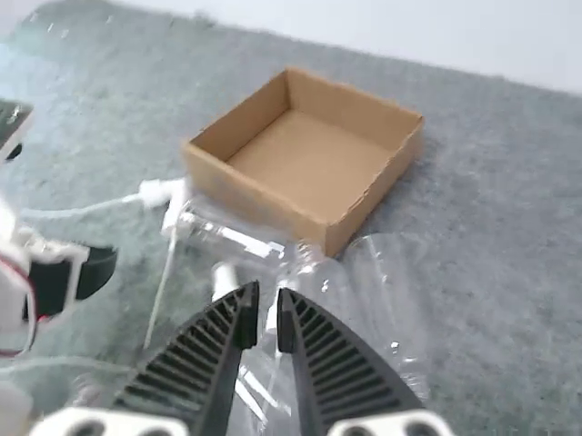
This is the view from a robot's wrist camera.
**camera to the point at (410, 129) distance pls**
Looking through the camera, the point at (410, 129) is about 15.2in away.

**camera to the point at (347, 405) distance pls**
Looking through the camera, the point at (347, 405) is about 3.2in away.

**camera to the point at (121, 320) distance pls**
Looking through the camera, the point at (121, 320) is about 12.4in away.

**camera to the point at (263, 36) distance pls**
Looking through the camera, the point at (263, 36) is about 23.3in away.

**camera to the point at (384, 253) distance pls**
Looking through the camera, the point at (384, 253) is about 13.2in away.

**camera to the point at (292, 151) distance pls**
Looking through the camera, the point at (292, 151) is about 17.2in away.

